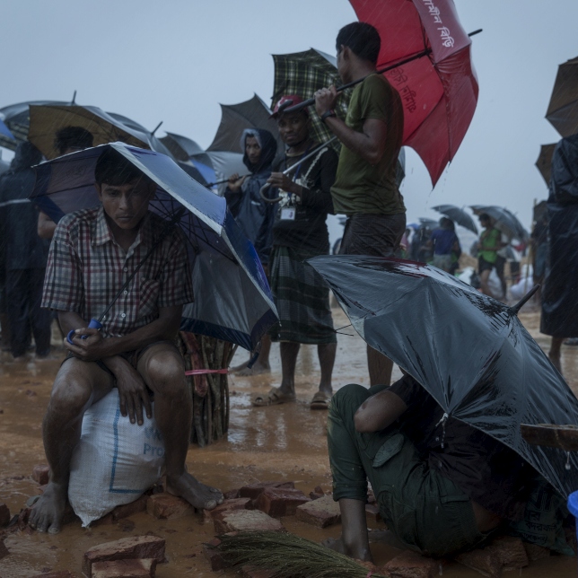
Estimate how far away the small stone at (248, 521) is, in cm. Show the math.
Opposite edges: (213, 526), (280, 521)
True size ≈ 27.7 cm
Apparent size = √((280 − 213)² + (526 − 521)²) = 67 px
Focal length ≈ 730 px
Depth = focal length × true size / apparent size = 730 × 27.7 / 67 = 301.8 cm
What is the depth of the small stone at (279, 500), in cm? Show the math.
Opposite edges: (257, 497), (310, 500)
True size ≈ 24.8 cm
Apparent size = √((310 − 257)² + (500 − 497)²) = 53 px
Depth = focal length × true size / apparent size = 730 × 24.8 / 53 = 341.6 cm
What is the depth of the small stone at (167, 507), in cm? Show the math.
Opposite edges: (146, 509), (194, 509)
True size ≈ 22.2 cm
Apparent size = 194 − 146 = 48 px
Depth = focal length × true size / apparent size = 730 × 22.2 / 48 = 337.6 cm
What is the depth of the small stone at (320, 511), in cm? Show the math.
Opposite edges: (295, 511), (340, 511)
True size ≈ 20.1 cm
Apparent size = 340 − 295 = 45 px
Depth = focal length × true size / apparent size = 730 × 20.1 / 45 = 326.1 cm
